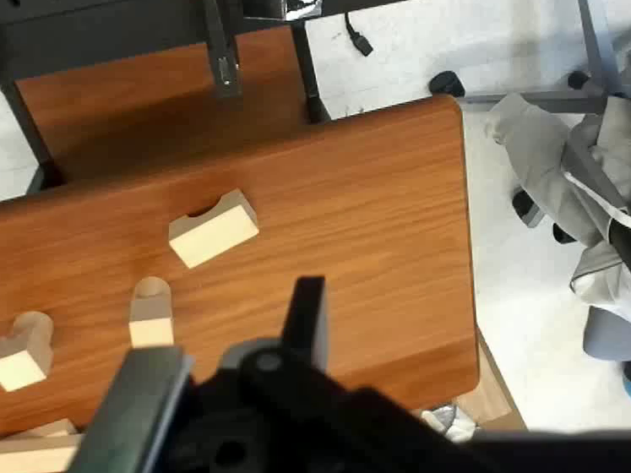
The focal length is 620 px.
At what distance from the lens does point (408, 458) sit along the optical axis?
0.272 feet

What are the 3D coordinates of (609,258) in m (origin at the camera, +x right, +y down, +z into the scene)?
(0.366, 0.028, 0.735)

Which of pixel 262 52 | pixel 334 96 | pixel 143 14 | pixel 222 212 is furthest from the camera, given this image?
pixel 334 96

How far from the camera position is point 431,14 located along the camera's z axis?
3.794ft

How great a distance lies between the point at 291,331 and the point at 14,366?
409 mm

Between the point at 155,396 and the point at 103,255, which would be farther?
the point at 103,255

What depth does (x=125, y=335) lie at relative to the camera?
21.54 inches

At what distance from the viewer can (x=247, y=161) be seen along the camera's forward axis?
0.479m

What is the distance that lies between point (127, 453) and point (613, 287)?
2.508 feet

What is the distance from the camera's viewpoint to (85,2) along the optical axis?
1.358 ft

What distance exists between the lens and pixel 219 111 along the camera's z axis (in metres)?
1.137

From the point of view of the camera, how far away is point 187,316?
54.7cm

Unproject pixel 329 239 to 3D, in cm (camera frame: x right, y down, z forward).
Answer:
(1.3, 0.2, 52.7)

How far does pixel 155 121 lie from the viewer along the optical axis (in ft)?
3.707

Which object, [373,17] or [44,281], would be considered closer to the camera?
[44,281]

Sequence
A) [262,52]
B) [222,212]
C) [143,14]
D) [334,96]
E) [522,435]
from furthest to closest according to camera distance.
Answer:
1. [334,96]
2. [262,52]
3. [222,212]
4. [143,14]
5. [522,435]

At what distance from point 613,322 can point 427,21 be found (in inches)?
25.84

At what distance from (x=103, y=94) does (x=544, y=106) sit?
812mm

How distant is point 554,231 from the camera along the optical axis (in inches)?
54.88

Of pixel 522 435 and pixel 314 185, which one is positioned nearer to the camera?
pixel 522 435

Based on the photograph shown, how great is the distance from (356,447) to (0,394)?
55.1cm

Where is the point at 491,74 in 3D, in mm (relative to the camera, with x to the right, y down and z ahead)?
(360, -333, 1234)

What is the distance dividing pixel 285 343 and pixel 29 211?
40.8cm
